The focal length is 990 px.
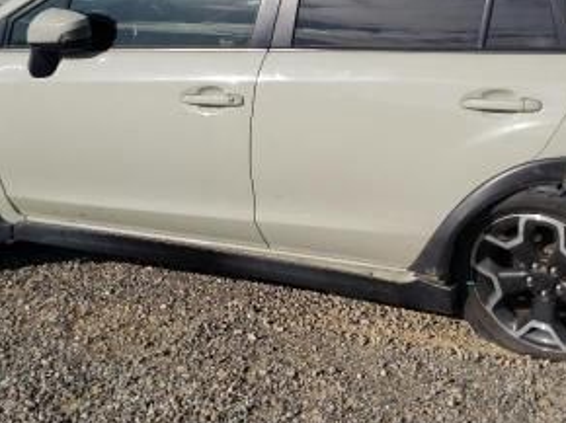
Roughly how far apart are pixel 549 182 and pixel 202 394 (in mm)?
1390

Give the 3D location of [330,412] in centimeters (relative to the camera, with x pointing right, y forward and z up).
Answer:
(16, 335, -66)

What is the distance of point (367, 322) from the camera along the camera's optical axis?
13.0ft

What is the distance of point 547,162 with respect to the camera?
127 inches

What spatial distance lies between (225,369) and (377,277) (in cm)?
64

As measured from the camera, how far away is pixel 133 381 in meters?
3.61

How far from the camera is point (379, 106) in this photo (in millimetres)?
3400

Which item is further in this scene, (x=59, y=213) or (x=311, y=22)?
(x=59, y=213)

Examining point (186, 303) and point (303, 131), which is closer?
point (303, 131)

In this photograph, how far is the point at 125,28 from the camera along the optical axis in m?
3.93

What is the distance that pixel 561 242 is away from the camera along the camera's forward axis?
10.9ft

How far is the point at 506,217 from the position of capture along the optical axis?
3.35m

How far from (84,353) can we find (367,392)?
1105 millimetres

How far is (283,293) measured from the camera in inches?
167

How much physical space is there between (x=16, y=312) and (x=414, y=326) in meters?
1.63

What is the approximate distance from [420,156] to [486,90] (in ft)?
1.07

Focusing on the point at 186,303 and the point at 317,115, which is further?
the point at 186,303

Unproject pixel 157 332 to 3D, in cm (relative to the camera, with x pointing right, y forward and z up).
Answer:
(-49, 395, -47)

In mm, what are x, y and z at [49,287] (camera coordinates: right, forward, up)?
(-1010, 4408, -324)

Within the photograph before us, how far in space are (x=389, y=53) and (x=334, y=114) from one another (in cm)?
29

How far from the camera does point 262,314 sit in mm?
4057
